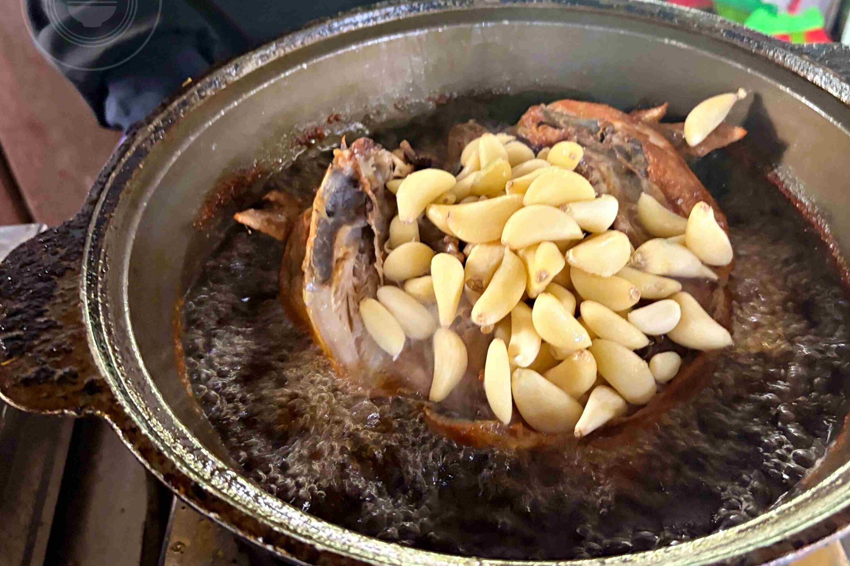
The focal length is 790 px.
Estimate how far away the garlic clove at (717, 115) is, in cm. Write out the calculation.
Edge pixels: (686, 142), (742, 88)
Real span ≈ 3.9 cm
Span in pixels = sqrt((742 - 686)^2 + (142 - 88)^2) = 78 px
Depth = focal length * real span / span in pixels = 790 * 3.9 / 78 = 39.5 cm
